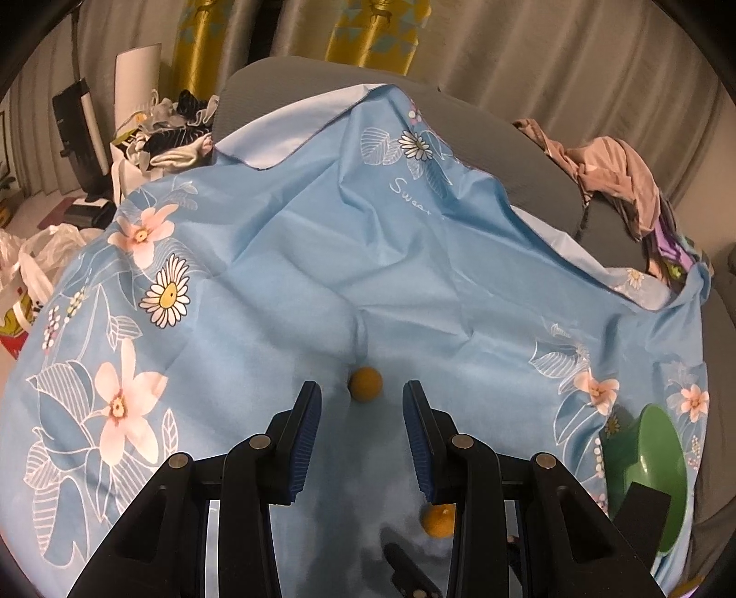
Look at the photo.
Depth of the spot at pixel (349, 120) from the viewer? Approximately 36.1 centimeters.
